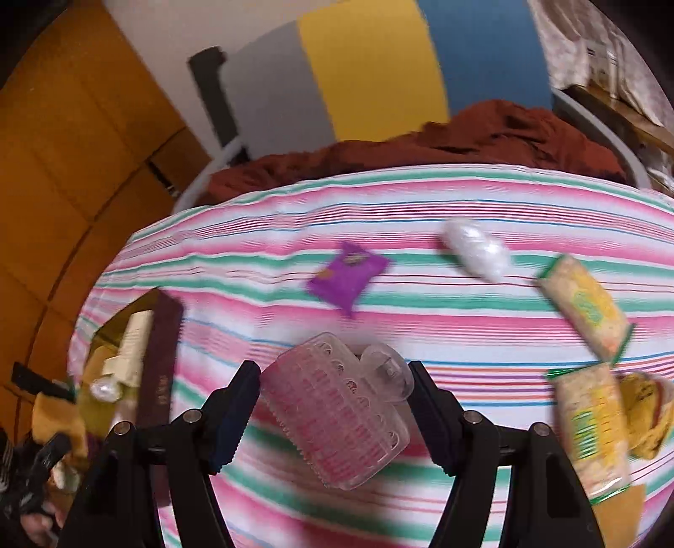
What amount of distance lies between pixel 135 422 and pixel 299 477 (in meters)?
0.174

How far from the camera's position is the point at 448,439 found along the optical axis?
6.5 cm

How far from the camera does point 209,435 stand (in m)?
0.066

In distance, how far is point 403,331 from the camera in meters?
0.199

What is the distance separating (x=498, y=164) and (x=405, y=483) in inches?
14.59

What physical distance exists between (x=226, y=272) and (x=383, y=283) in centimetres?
20.7

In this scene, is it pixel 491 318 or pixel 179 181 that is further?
pixel 179 181

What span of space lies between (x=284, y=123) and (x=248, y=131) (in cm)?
16.7

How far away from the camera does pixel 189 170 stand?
3.702 feet

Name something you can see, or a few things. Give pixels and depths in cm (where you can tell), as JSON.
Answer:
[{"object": "box", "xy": [126, 358], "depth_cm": 24.0}, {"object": "purple packet", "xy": [347, 278], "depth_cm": 21.7}, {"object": "white plastic wad", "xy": [476, 249], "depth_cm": 18.6}, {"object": "clear pink plastic clip", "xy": [337, 409]}, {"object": "rust cloth", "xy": [463, 143], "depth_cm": 33.6}, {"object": "striped tablecloth", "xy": [421, 329], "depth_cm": 19.5}]

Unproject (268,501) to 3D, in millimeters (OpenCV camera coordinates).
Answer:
(-49, 161, 152)

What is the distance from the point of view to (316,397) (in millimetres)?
104

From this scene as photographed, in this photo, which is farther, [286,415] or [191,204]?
[191,204]

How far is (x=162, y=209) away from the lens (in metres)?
1.018

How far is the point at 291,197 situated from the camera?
1.191 feet

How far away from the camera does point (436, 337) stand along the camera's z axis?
187 millimetres

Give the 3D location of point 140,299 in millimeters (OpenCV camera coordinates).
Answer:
(-280, 6, 307)

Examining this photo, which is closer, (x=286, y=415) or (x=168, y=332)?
(x=286, y=415)
